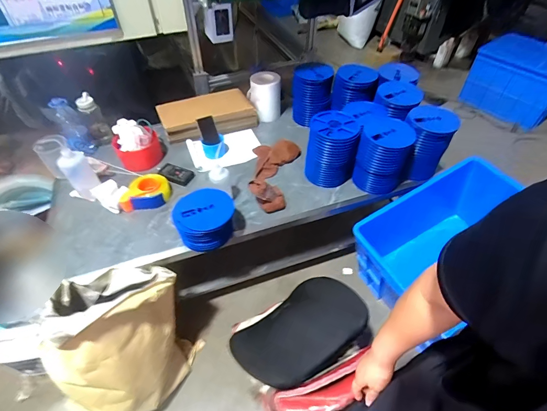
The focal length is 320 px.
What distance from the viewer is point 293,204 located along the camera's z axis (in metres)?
1.177

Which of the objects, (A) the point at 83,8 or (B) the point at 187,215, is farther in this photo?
(A) the point at 83,8

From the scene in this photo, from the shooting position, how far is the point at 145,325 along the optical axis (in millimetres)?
966

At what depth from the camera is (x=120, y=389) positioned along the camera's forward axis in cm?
92.4

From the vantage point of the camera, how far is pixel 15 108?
1.494 m

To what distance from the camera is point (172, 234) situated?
1054mm

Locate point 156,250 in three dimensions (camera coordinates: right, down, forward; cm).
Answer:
(-37.9, 14.6, 103.0)

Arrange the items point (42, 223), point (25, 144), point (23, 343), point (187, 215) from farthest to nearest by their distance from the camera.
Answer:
point (25, 144) > point (42, 223) > point (23, 343) > point (187, 215)

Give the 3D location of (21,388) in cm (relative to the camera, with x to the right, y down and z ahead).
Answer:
(-90.4, 65.6, 113.3)

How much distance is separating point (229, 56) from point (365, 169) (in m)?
2.031

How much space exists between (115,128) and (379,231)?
1.176 meters

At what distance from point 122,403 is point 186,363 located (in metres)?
0.275

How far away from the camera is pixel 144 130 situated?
128.8 centimetres

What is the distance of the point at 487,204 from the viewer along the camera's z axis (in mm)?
1410

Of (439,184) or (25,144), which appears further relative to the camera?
(25,144)

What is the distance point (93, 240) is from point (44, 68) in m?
1.080

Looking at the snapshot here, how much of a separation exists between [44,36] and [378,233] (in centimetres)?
151.3

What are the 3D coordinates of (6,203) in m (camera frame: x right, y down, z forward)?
(-1.148, -0.008, 1.361)

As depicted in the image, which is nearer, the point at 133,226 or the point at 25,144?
the point at 133,226

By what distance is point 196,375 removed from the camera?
1.188 metres

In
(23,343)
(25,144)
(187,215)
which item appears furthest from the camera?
(25,144)

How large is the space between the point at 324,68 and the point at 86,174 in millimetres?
1055

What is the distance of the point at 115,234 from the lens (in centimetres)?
108.8
